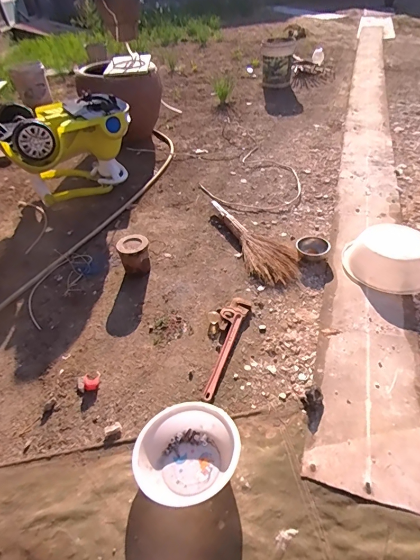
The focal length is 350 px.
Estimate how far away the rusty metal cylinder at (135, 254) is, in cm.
146.4
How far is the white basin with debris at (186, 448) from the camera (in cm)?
87.2
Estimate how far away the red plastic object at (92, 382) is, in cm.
109.1
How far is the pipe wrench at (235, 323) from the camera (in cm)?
116.7
